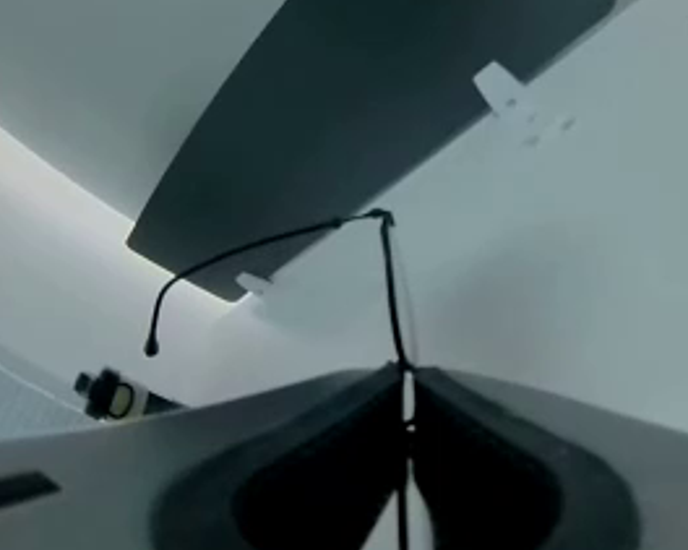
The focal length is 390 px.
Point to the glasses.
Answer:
(389, 285)

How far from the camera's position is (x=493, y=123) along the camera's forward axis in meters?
0.381

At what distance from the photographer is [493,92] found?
0.356 metres

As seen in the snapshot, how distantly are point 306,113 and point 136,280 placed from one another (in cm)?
68.8

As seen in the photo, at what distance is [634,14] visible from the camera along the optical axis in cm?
25.6

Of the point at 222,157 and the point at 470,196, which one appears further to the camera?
the point at 222,157

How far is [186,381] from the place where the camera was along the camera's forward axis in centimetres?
89.5

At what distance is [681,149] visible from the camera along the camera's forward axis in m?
0.197

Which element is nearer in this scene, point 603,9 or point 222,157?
point 603,9

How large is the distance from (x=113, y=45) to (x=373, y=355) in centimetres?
68.3

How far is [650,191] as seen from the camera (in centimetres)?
21.1

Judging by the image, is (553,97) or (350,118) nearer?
(553,97)

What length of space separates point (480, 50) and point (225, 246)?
50.0 cm

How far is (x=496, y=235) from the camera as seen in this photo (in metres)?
0.323

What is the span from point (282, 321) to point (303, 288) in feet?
0.201

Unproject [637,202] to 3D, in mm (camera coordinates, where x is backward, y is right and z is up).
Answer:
(-218, 197, 40)

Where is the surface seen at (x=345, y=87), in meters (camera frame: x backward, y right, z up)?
(-0.390, -0.003, 0.199)

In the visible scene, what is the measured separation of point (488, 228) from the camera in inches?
13.17
